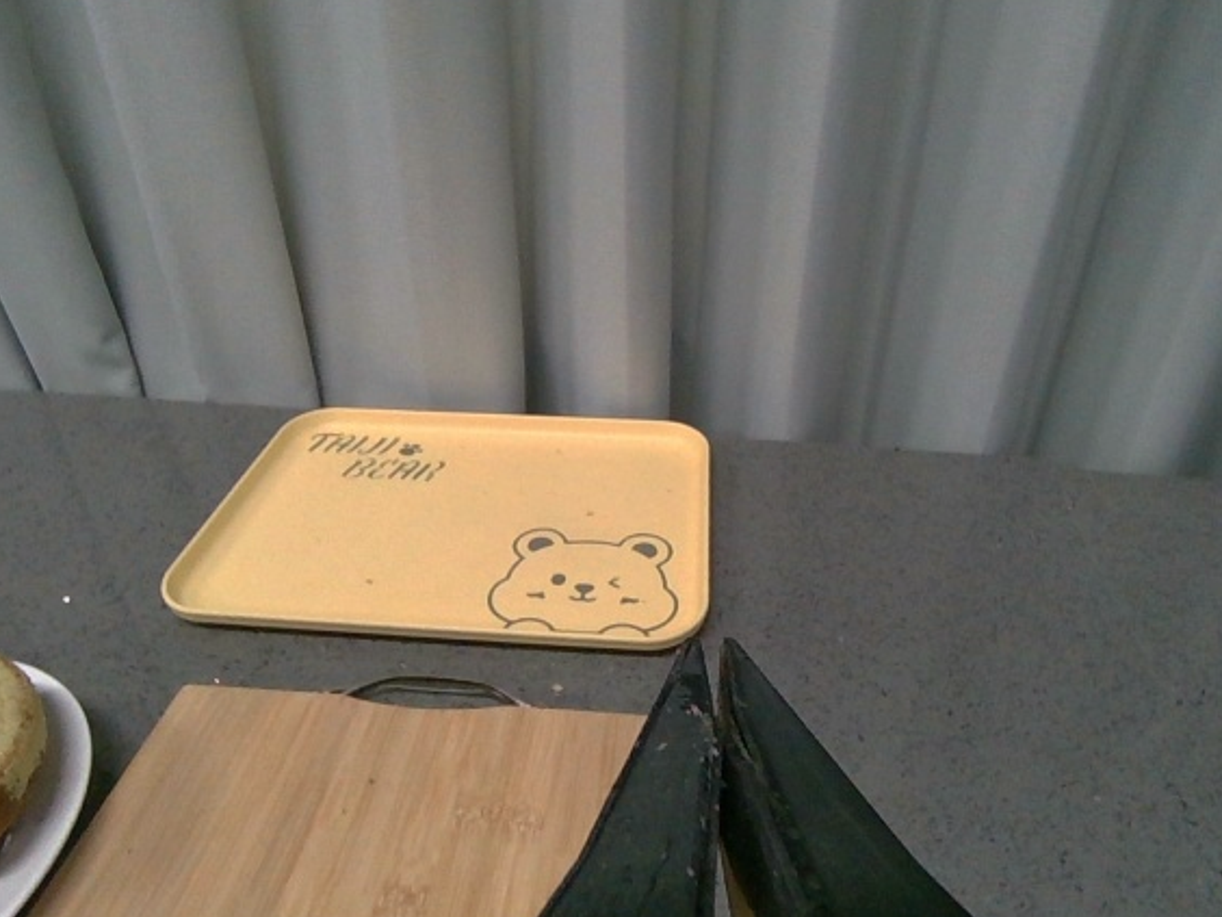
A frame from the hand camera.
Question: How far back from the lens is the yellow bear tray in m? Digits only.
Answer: 0.554

